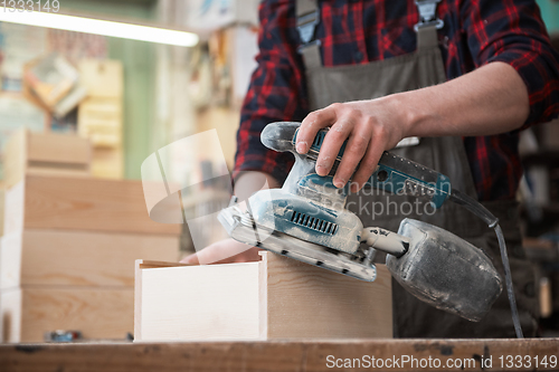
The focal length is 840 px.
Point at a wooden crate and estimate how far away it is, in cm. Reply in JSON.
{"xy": [257, 302], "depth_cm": 92.5}
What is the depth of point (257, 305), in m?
0.924
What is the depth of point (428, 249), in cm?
95.4
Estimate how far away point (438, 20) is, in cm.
120.1
